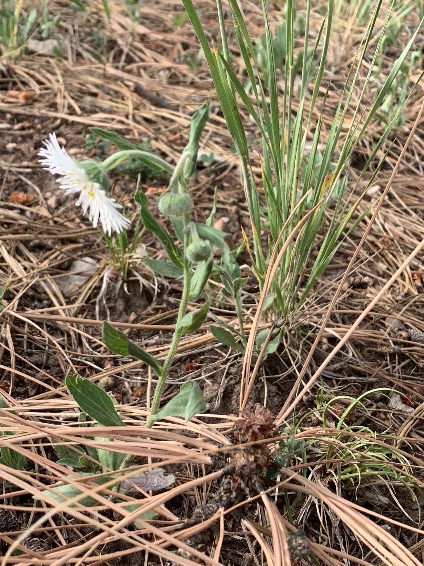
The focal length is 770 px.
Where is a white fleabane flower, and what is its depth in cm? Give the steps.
Pixel: (82, 186)
Edge pixels: (44, 143), (121, 230)
Apparent size = sqrt((121 - 44)^2 + (230 - 143)^2) = 116 px
Real size ≈ 4.6 cm
Distance from the camera = focal length * real size / apparent size = 770 * 4.6 / 116 = 30.5 cm
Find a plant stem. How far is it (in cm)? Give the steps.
Pixel: (174, 338)
Edge pixels: (149, 428), (186, 222)
Apparent size = sqrt((186 - 149)^2 + (428 - 222)^2) = 209 px
Real size ≈ 8.3 cm
Distance from the camera = focal length * real size / apparent size = 770 * 8.3 / 209 = 30.6 cm
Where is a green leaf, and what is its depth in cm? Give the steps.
Pixel: (75, 491)
Edge pixels: (33, 498), (117, 482)
Apparent size = sqrt((117 - 33)^2 + (498 - 482)^2) = 86 px
Real size ≈ 3.4 cm
Distance from the camera = focal length * real size / apparent size = 770 * 3.4 / 86 = 30.4 cm
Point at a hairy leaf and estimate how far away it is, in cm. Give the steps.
Pixel: (127, 346)
Edge pixels: (102, 329), (161, 370)
Apparent size = sqrt((161 - 102)^2 + (370 - 329)^2) = 72 px
Real size ≈ 2.8 cm
Distance from the camera = focal length * real size / apparent size = 770 * 2.8 / 72 = 29.9 cm
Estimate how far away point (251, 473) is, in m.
0.29
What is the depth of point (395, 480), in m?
0.34
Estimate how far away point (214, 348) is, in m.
0.40
